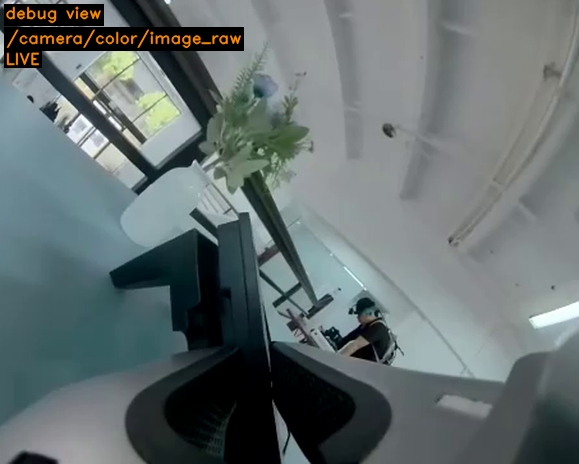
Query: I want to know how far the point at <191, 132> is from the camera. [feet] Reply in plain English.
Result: The z-distance from the camera to the point at <191, 132> is 20.4 feet.
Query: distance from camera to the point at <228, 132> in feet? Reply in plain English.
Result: The photo places the point at <228, 132> at a depth of 0.8 feet.
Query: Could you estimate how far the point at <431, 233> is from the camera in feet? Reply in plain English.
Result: The z-distance from the camera to the point at <431, 233> is 10.3 feet.
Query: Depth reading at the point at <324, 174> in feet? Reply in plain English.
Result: From the lens, the point at <324, 174> is about 14.1 feet away.
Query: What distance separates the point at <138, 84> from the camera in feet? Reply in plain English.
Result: From the lens, the point at <138, 84> is about 14.3 feet away.
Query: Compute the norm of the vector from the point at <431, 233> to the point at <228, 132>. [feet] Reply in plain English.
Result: The distance from the point at <431, 233> to the point at <228, 132> is 12.8 feet.
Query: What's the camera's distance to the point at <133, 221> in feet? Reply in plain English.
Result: In this image, the depth of the point at <133, 221> is roughly 0.7 feet.
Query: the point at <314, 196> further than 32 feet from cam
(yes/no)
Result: no
